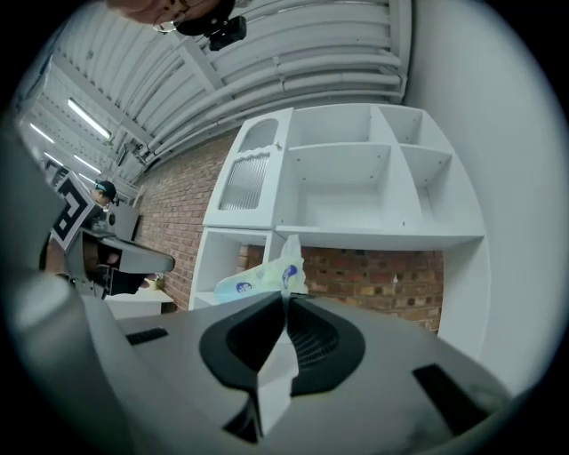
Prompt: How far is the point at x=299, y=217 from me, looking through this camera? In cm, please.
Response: The point at x=299, y=217 sits about 63.5cm away.

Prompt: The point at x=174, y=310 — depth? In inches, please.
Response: About 30.3in from the camera.

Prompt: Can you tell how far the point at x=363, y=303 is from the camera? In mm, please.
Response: The camera is 499mm from the point at x=363, y=303.

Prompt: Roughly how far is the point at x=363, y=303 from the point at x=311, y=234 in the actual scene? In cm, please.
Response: The distance is about 43.9cm.

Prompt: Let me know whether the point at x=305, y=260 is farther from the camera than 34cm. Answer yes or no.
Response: Yes

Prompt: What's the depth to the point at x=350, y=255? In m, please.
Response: Around 0.577m.

